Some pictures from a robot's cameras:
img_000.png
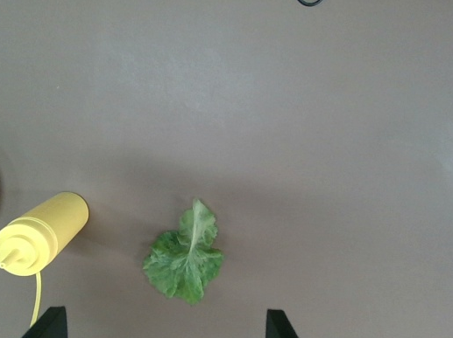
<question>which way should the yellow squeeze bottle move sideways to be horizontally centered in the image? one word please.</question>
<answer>Right.</answer>
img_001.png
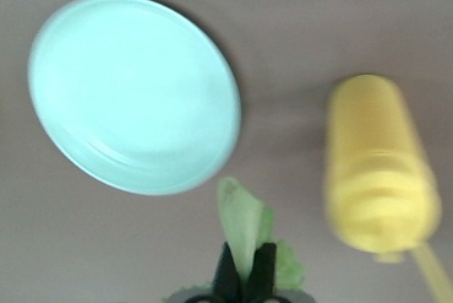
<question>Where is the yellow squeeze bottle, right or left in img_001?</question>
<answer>Right.</answer>
